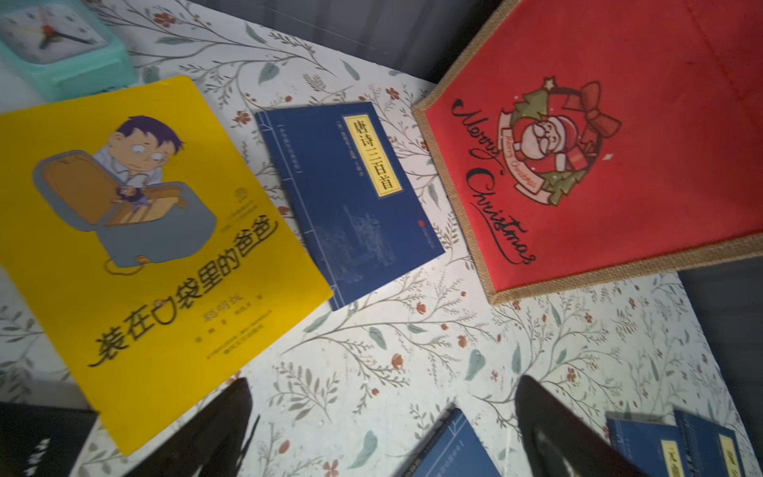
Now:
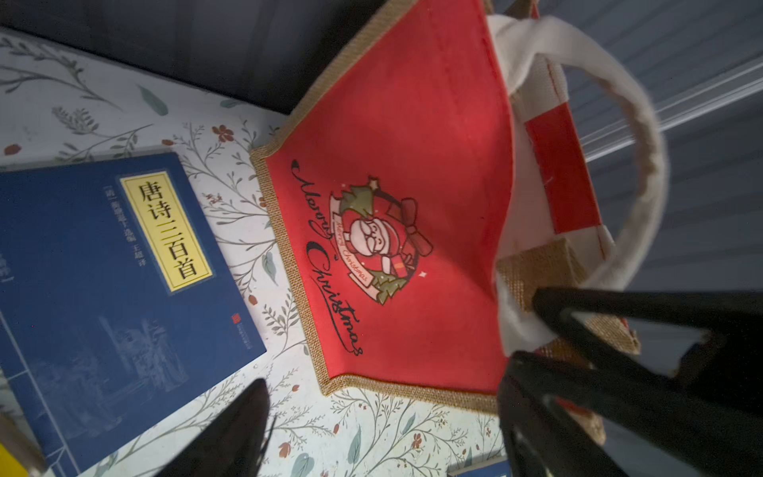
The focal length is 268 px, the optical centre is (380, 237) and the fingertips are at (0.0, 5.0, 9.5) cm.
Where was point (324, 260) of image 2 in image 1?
[488, 180]
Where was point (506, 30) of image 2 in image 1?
out of view
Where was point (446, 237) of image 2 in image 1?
[639, 105]
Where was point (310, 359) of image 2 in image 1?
[474, 273]
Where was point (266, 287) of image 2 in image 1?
[432, 210]
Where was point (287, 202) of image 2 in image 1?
[447, 141]
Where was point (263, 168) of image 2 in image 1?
[423, 119]
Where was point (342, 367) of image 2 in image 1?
[507, 280]
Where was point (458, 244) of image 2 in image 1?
[657, 106]
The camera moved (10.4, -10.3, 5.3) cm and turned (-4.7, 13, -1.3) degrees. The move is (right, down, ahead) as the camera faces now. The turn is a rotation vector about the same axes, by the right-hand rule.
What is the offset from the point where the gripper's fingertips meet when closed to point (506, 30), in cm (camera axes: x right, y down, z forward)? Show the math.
Same point in image 1: out of view, so can't triangulate
Depth by eye ≈ 12.3 cm
Right of the camera ≈ 5.8 cm
Down from the camera ≈ -8.9 cm
Offset = (right, down, depth) − fingertips = (5.8, -8.9, 12.3) − (0.0, 5.0, 9.5) = (5.8, -13.9, 2.8) cm
Between the fingers? no
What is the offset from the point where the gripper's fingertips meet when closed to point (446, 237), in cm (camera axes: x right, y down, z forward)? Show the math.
Same point in image 1: (639, 105)
Lens distortion: small
Corrected for the turn = (639, 105) rotated by (4.7, -13, 1.3) degrees = (551, 106)
Disparity in y = 106 − 237 = -131 px
Pixels from centre = 106 − 237 = -131 px
Depth = (focal length × move down − pixels from centre × move ahead) ÷ disparity = (268 × (-10.3) − (-131) × 5.3) ÷ (-131) = (-2760.4 − (-694.3)) ÷ (-131) = -2066.1 ÷ (-131) = 15.8 cm
Right of the camera = (x − centre x) × depth ÷ focal length = (446 − 380) × 15.8 ÷ 268 = 3.9 cm
Down from the camera = (y − centre y) × depth ÷ focal length = (237 − 237) × 15.8 ÷ 268 = 0.0 cm
Offset = (right, down, depth) − fingertips = (3.9, 0.0, 15.8) − (0.0, 5.0, 9.5) = (3.9, -5.0, 6.3) cm
Between the fingers? no
